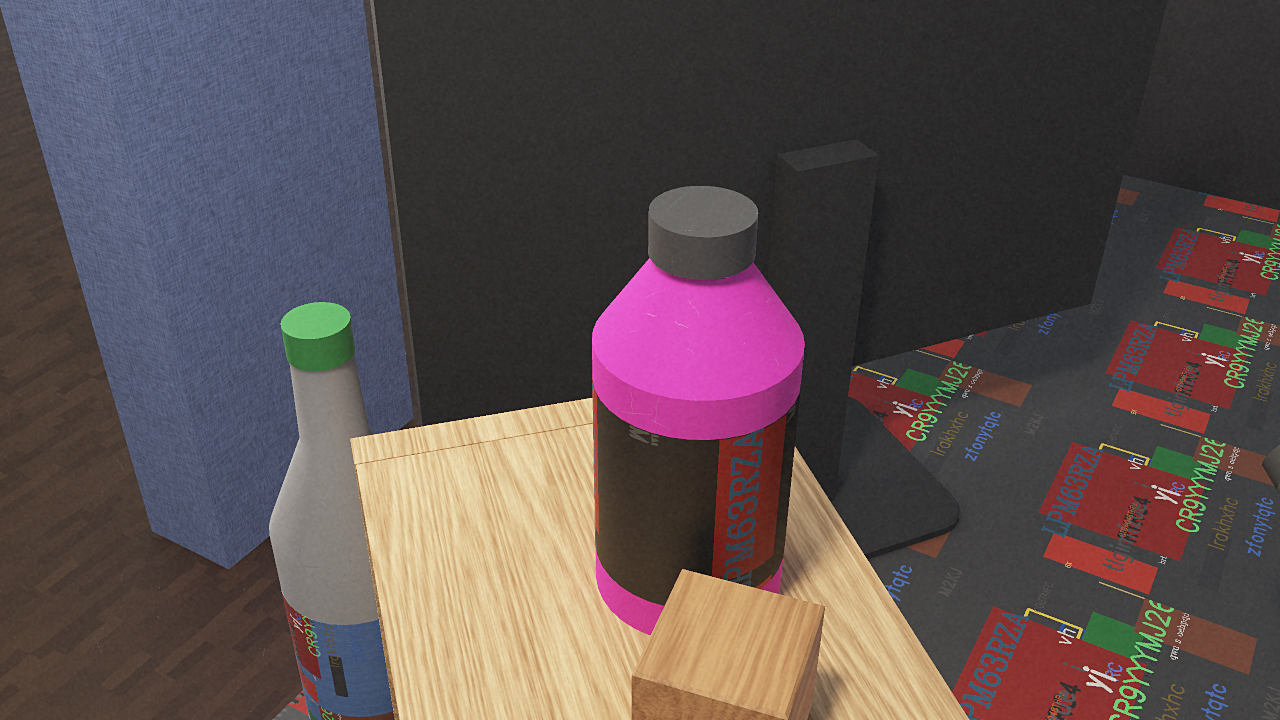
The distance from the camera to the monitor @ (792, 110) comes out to 73 cm.
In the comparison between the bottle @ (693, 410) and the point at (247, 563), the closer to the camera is the bottle @ (693, 410).
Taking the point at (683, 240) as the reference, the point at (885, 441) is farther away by 62 cm.
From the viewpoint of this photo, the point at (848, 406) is 98 cm away.
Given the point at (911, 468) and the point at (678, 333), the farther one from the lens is the point at (911, 468).
